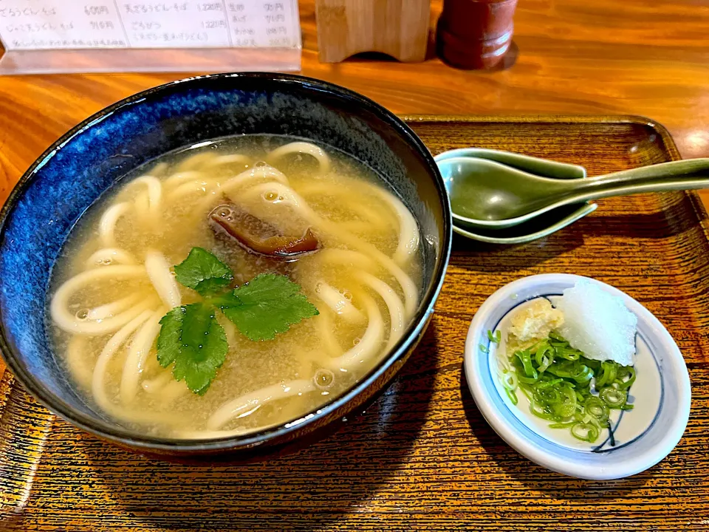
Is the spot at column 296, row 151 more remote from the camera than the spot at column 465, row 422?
Yes

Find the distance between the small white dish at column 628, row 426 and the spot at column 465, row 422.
About 6.8 cm, straight-line.

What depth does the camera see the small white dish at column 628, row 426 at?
Approximately 29.9 cm.

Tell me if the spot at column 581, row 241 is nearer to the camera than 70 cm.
Yes

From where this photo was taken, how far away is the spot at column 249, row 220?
The depth is 34.0 cm.

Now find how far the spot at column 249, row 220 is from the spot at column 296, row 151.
Close to 4.8 cm.

